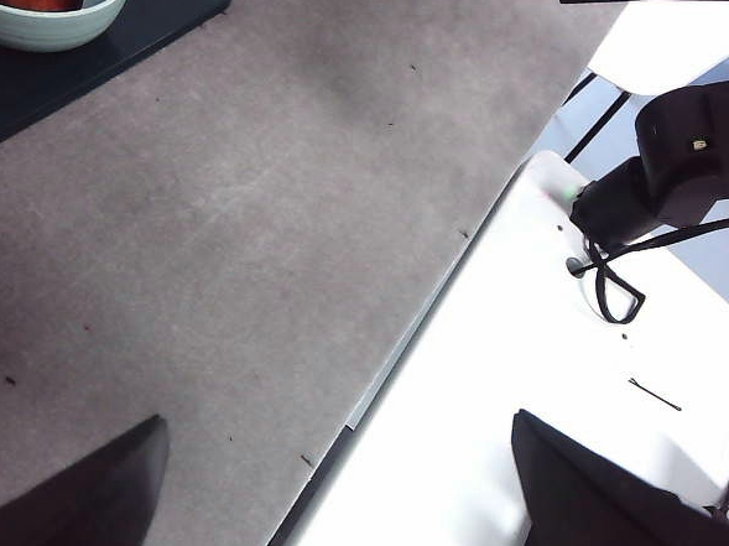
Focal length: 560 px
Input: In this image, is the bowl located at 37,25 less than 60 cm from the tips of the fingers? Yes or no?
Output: yes
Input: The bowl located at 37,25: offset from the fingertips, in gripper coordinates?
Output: left: 16.2 cm / up: 9.9 cm / forward: 22.3 cm
